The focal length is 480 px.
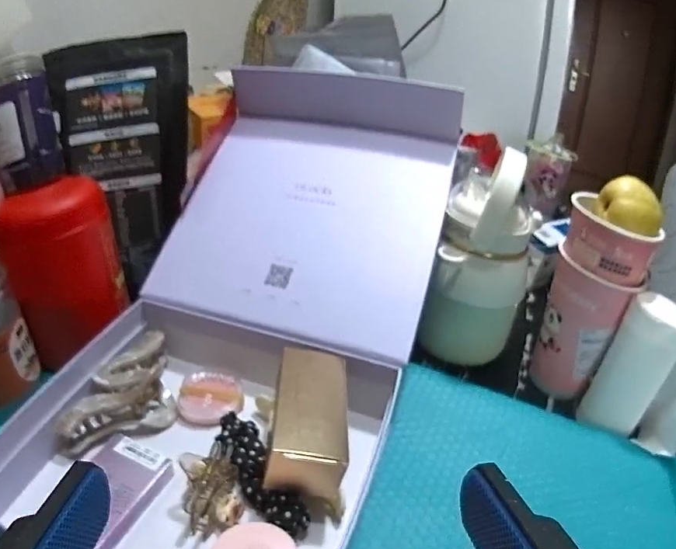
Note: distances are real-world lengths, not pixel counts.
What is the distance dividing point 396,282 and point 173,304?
0.579 feet

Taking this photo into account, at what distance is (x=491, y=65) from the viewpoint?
2.904 feet

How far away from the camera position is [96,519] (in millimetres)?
93

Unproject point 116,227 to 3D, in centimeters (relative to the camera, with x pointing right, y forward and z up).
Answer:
(-20.8, 42.0, 4.9)

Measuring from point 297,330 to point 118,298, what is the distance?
0.535 feet

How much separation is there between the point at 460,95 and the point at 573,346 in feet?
0.77

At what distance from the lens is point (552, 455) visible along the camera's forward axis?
1.075 feet

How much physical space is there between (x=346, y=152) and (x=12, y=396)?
14.00 inches

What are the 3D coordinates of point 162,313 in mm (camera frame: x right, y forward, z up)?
(-143, 372, -30)

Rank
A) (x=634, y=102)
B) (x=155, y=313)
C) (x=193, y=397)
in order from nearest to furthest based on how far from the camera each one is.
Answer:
(x=193, y=397)
(x=155, y=313)
(x=634, y=102)

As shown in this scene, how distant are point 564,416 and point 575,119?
355.3 cm

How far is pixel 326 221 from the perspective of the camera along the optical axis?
391 mm

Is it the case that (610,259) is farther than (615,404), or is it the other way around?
(615,404)

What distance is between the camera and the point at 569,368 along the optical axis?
38.6 cm

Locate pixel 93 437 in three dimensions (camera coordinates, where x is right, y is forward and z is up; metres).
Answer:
(-0.173, 0.295, -0.114)

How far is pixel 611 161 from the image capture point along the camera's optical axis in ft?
10.58

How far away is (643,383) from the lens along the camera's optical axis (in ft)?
1.09

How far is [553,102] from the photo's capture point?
0.87m

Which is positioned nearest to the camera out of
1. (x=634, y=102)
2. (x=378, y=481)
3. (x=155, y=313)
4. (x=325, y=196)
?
(x=378, y=481)

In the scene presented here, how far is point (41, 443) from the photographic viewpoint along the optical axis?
27.1cm

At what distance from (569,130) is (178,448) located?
12.410 ft

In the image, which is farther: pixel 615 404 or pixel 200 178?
pixel 200 178

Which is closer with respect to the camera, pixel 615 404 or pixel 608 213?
pixel 608 213
